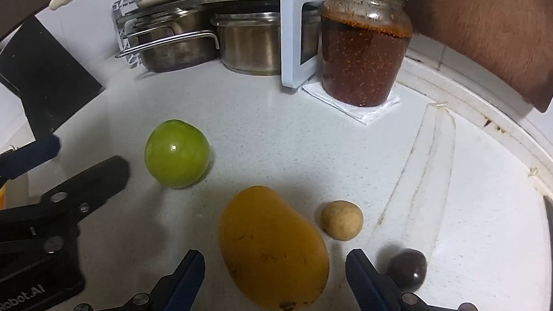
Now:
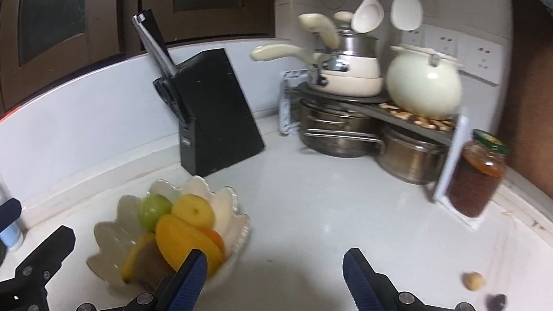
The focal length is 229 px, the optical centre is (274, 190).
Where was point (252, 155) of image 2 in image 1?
[90, 100]
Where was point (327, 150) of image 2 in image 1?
[163, 66]
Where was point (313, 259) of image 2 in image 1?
hidden
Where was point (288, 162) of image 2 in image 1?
[118, 94]
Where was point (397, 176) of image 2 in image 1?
[244, 71]
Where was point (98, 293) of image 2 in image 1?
out of view
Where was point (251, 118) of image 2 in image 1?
[75, 63]
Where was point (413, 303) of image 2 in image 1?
on the gripper
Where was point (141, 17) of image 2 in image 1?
out of view
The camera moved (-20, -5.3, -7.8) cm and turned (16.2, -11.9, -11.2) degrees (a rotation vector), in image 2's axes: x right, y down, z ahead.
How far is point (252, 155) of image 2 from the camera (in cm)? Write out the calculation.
In image 1: (90, 100)
Lens distortion: too large to triangulate
Estimated depth ≈ 48.8 cm
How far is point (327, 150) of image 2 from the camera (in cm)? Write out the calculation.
In image 1: (163, 66)
Lens distortion: too large to triangulate
Estimated depth ≈ 48.4 cm
